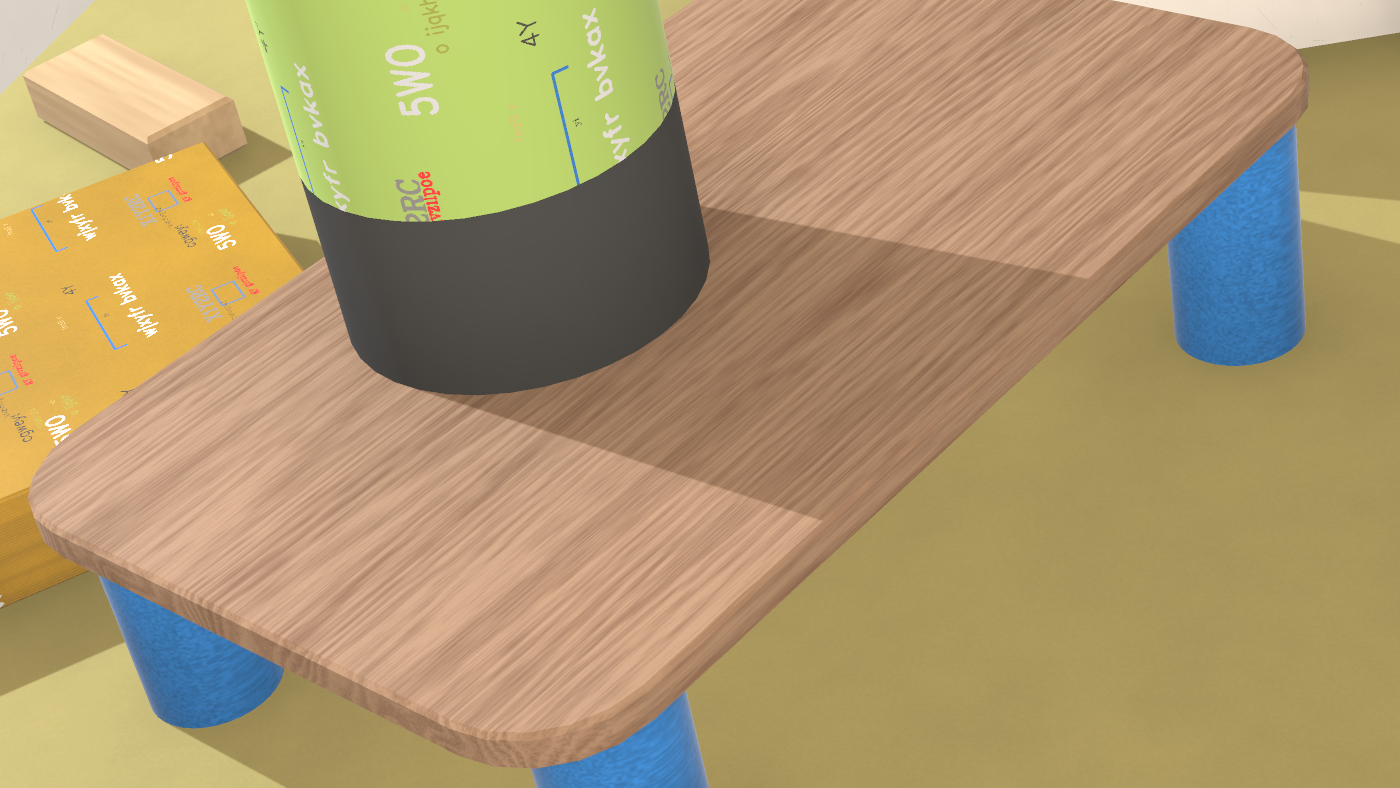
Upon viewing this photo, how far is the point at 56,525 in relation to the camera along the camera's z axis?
0.485m

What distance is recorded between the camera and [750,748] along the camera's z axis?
49.3cm

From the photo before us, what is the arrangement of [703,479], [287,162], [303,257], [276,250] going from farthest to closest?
[287,162] > [303,257] > [276,250] > [703,479]

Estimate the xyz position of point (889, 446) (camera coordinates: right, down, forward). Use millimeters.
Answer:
(34, 9, 459)

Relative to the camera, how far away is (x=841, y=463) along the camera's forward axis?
457 mm

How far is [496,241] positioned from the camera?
47.5cm

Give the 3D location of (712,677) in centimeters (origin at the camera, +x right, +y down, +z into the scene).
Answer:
(0.3, 5.7, 51.2)

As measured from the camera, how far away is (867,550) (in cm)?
53.6

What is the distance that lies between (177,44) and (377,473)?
36.0 cm

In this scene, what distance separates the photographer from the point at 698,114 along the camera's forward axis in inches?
22.53

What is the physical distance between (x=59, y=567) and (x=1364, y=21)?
36.0 centimetres

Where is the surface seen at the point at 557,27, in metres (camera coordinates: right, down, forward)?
(-0.026, -0.066, 0.457)

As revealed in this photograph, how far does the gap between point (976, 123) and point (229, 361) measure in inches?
6.52

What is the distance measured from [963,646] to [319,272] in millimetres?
158

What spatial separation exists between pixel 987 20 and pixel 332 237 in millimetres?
174

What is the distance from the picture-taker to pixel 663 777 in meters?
0.429

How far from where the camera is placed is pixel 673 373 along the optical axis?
490 mm

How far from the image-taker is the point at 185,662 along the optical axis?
0.517 m

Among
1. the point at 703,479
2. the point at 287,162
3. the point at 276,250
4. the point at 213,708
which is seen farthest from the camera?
the point at 287,162

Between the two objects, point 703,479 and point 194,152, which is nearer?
point 703,479

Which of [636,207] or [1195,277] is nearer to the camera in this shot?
[636,207]

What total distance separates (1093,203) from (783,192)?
0.218 ft
